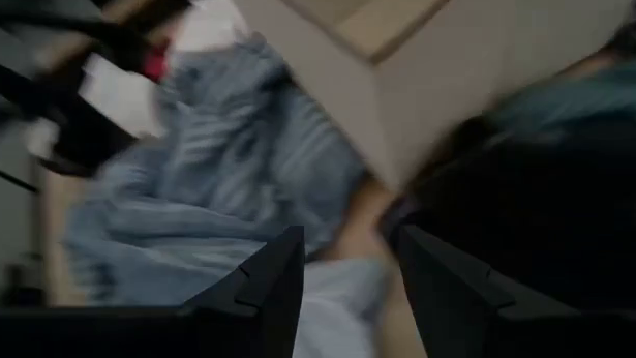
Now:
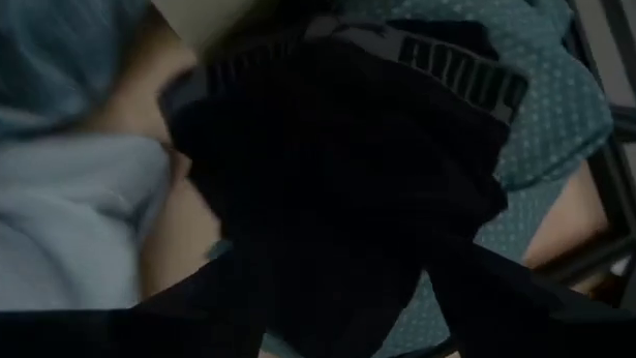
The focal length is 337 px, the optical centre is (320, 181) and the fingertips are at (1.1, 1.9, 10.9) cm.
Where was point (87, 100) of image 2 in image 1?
[330, 233]
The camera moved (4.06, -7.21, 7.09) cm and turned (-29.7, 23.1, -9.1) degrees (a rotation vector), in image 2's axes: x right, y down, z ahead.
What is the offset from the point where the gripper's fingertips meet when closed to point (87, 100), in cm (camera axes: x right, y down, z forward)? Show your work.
In image 1: (330, 233)
Lens distortion: small
Corrected for the turn = (330, 233) rotated by (29.7, -23.1, 9.1) degrees = (187, 36)
Shift in x = 187 - 87 = 100 px
Pixels from centre = 187 - 320 = -133 px
Depth = (focal length * move right - pixels from centre * move ahead) / shift = (337 * 4.06 - (-133) * 7.09) / 100 = (1368.22 - (-942.97)) / 100 = 2311.19 / 100 = 23.1 cm
Right of the camera ≈ -16.2 cm
Down from the camera ≈ -5.6 cm
From the fingertips = (right, down, depth) - fingertips = (-16.2, -5.6, 23.1) - (1.1, 1.9, 10.9) = (-17.3, -7.5, 12.2) cm
Between the fingers? no
